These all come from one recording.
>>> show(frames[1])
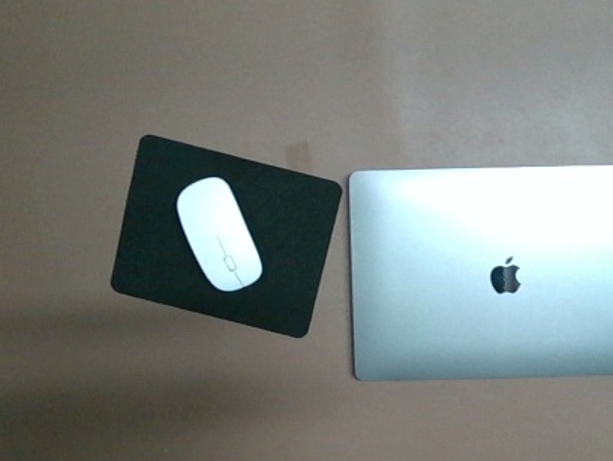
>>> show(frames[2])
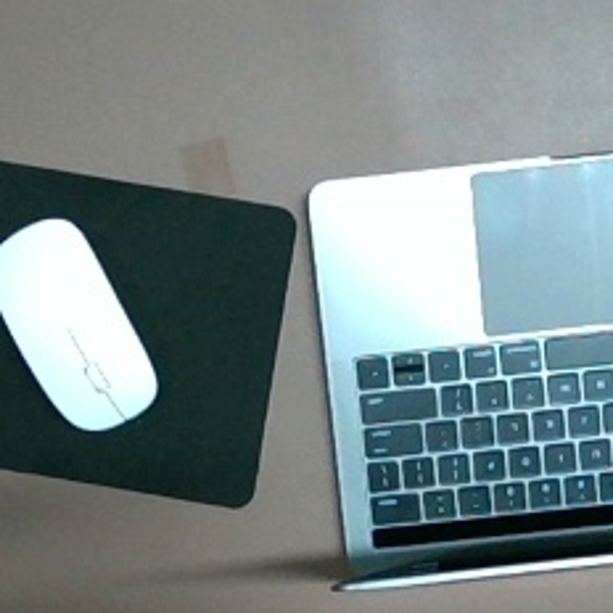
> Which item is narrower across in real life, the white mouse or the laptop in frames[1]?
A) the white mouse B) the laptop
A) the white mouse
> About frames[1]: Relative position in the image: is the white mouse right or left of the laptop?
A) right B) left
B) left
